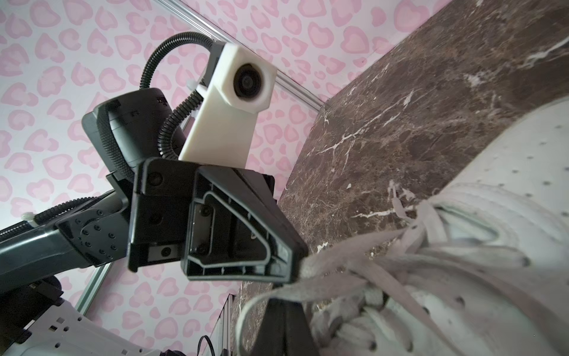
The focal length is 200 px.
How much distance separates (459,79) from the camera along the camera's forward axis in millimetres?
217

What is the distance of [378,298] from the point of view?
0.093m

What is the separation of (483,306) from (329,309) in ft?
0.200

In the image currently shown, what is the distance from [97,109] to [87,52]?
2.378ft

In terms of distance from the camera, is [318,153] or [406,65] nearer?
[406,65]

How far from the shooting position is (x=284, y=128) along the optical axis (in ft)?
2.510

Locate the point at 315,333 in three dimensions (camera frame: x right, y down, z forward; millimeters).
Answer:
(15, 68, 93)

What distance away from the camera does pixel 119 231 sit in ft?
0.611

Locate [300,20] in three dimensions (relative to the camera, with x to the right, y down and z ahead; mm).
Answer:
(43, -373, 502)

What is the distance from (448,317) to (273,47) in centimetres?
71.4

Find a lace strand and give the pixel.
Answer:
(270, 293)

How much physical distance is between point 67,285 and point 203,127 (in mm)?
828

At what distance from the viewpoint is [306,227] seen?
395 mm

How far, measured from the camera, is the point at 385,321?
0.087 meters

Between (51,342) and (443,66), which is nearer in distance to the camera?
(443,66)

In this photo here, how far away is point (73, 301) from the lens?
1.963 ft

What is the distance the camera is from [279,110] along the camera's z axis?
29.97 inches

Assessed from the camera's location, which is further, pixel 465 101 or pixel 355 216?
pixel 355 216
